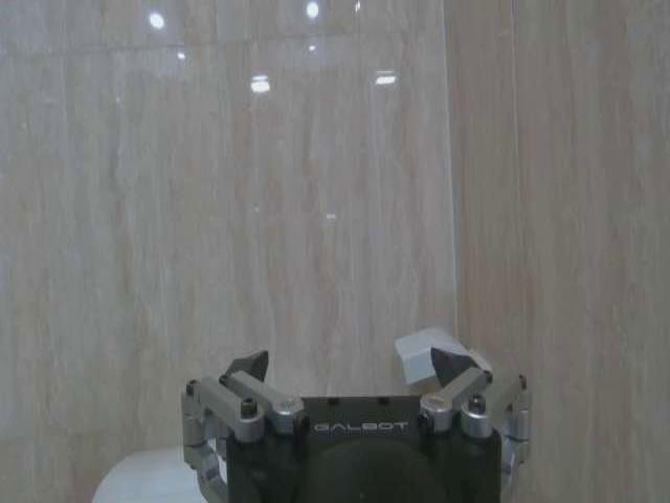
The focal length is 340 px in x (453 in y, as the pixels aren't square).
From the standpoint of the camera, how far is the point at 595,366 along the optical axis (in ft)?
1.139

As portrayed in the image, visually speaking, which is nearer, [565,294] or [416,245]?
[565,294]

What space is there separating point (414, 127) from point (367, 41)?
162mm

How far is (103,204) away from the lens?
0.694m

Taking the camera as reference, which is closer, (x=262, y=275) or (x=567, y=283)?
(x=567, y=283)

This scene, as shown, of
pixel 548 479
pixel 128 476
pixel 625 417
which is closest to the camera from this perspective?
pixel 625 417

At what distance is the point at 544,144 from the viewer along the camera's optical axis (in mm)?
409

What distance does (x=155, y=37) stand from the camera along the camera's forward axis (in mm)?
684

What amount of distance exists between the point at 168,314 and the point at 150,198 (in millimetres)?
184

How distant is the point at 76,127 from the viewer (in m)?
0.687

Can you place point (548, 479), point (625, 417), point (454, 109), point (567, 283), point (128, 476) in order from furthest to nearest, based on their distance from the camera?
point (454, 109), point (128, 476), point (548, 479), point (567, 283), point (625, 417)

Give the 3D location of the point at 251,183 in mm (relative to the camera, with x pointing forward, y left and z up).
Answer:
(699, 174, 115)

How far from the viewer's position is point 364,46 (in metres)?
0.691

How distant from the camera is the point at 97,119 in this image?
0.687m

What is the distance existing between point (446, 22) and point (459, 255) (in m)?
0.357

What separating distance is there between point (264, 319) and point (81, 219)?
0.408 meters

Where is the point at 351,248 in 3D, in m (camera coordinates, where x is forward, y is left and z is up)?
(0.708, -0.032, 0.015)

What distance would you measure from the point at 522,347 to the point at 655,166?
255 millimetres

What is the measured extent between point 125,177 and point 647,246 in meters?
0.819

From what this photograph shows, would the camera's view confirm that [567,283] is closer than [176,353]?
Yes

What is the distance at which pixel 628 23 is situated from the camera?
0.964ft

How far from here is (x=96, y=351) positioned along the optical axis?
705mm

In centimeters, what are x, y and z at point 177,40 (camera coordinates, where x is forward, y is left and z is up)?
(68.5, 32.3, 33.3)
